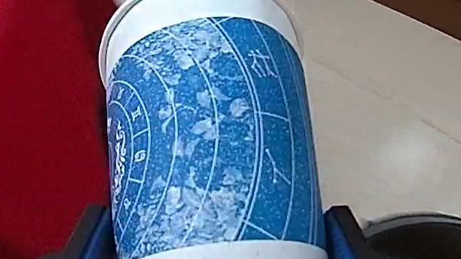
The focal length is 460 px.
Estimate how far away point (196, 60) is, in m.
0.116
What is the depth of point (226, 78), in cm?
11.5
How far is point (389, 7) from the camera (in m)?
1.067
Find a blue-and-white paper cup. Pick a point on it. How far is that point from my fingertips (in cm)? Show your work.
Where the fingertips would meet: pixel (219, 225), depth ≈ 12.9 cm
Blue-and-white paper cup: pixel (217, 210), depth ≈ 9.7 cm
Forward = object depth - fingertip depth = 9.7 - 12.9 = -3.2 cm
Right of the fingertips ≈ -0.1 cm
Down from the fingertips ≈ -1.2 cm
Straight-line distance = √(forward² + right² + down²) = √((-3.2)² + (-0.1)² + (-1.2)²) = 3.4 cm
